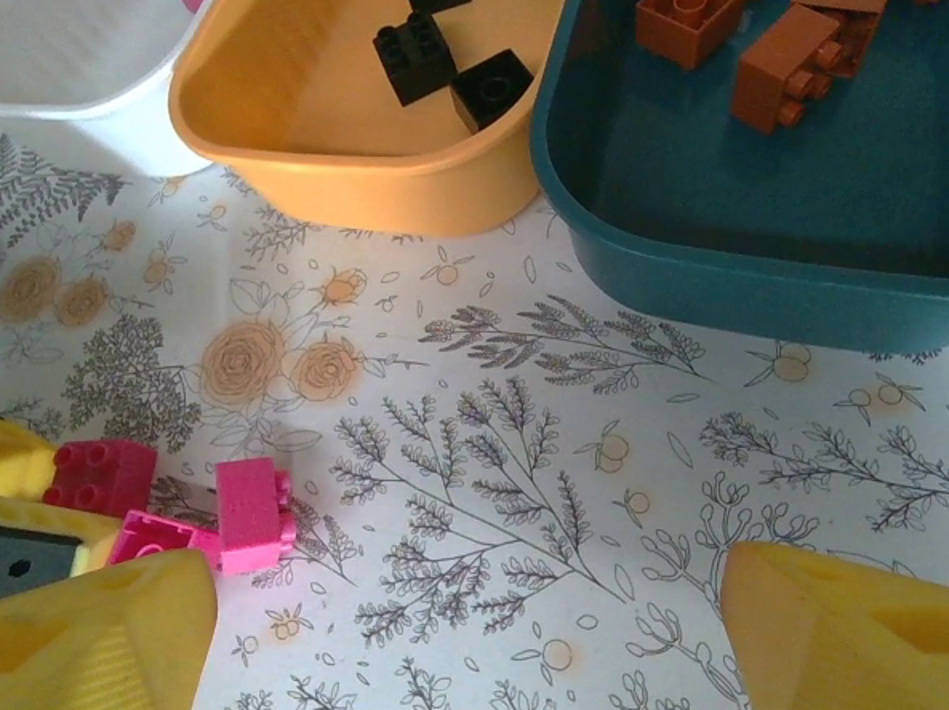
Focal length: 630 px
Input: Would the fingers be to the right of the dark teal tray at x=816, y=232 in this picture? Write 1 for yes and 0 for no.
Output: 0
Input: What 3D move in camera directions (left/right, up/down, forward/back) takes the brown-orange lego at x=692, y=11 to the position of the pink lego at x=101, y=477?
Output: Left: 23.5 cm, down: 18.8 cm, back: 1.3 cm
Input: From the camera's view, does the orange tray at x=284, y=96 sit to the right or to the left of the pink lego at x=101, y=477?
Output: Right
Input: In the camera frame, which vertical direction should the end effector take to move away from the orange tray at x=284, y=96: up or down?
Output: Down
Input: For moving the dark teal tray at x=816, y=232 to the brown-orange lego at x=692, y=11, state the direction in the image: up or down.
Output: Up
